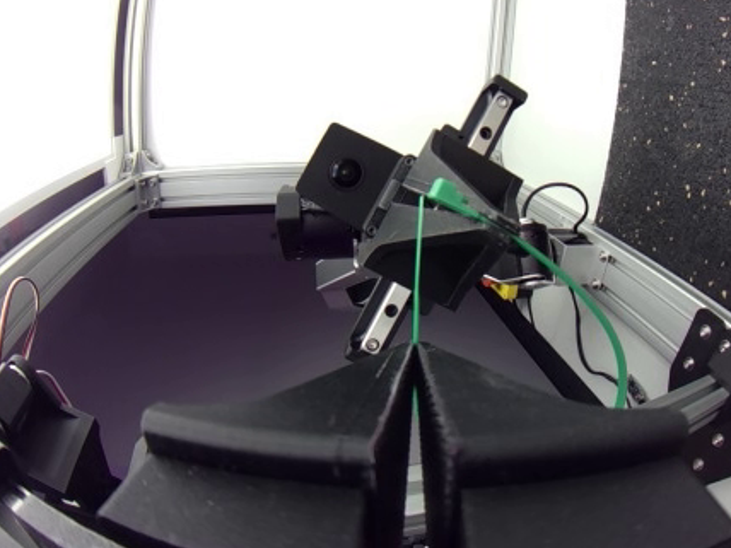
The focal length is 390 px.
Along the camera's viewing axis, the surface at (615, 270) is 40.3 cm out.
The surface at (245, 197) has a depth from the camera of 74.4 cm.
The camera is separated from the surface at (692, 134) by 27.9 cm.
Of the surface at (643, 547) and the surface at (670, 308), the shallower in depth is the surface at (643, 547).
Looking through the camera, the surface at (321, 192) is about 21.7 cm away.
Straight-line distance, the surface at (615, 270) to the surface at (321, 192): 37.9 cm.
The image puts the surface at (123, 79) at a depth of 59.2 cm.
